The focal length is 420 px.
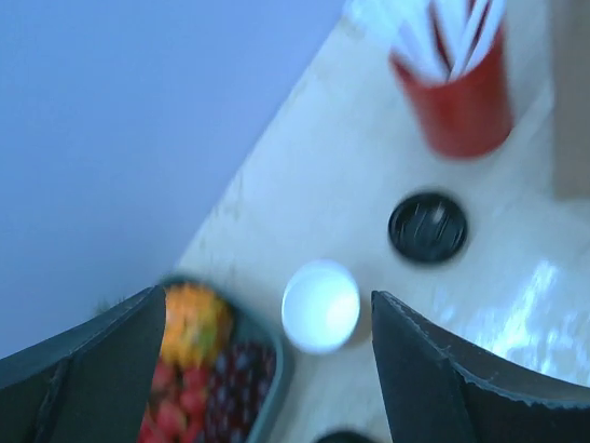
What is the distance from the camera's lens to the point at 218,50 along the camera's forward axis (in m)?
0.575

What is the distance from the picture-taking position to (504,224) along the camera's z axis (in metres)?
0.462

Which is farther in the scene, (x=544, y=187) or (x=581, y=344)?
(x=544, y=187)

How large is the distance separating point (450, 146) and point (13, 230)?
520 millimetres

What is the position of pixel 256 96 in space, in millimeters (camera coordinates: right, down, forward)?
(-60, -193, 653)

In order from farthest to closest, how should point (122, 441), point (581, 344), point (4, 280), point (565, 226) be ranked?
point (4, 280)
point (565, 226)
point (581, 344)
point (122, 441)

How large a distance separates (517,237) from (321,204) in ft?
0.802

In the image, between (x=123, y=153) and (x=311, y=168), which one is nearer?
(x=123, y=153)

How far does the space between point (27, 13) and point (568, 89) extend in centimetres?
58.3

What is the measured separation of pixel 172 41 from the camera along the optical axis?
52.4 cm

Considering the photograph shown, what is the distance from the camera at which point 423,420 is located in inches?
3.57

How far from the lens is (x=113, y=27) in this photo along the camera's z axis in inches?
18.52

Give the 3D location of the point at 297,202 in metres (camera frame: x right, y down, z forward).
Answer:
(0.003, -0.027, 0.606)

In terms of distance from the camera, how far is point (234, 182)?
2.232 feet

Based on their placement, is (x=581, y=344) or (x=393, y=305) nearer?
(x=393, y=305)

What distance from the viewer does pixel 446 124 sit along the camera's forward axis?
44.9 cm

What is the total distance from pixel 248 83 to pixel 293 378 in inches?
16.64

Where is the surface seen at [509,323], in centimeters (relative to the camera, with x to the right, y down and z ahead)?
(21.8, 10.3, 42.5)

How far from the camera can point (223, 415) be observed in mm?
468

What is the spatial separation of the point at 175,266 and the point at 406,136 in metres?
0.407

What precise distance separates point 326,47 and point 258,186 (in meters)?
0.257

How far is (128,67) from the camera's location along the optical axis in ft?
1.642

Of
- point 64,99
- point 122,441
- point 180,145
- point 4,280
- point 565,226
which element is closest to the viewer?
point 122,441
